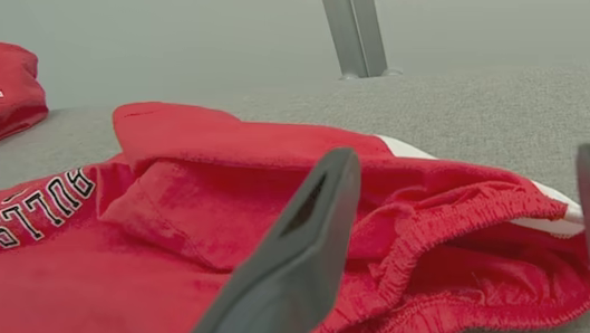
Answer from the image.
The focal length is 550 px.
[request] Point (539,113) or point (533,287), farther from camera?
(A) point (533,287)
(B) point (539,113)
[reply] B
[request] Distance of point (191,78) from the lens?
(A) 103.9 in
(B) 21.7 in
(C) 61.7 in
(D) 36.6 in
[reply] D
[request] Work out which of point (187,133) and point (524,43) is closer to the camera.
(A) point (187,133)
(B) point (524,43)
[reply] A
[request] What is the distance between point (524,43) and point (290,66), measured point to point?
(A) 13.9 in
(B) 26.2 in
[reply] A
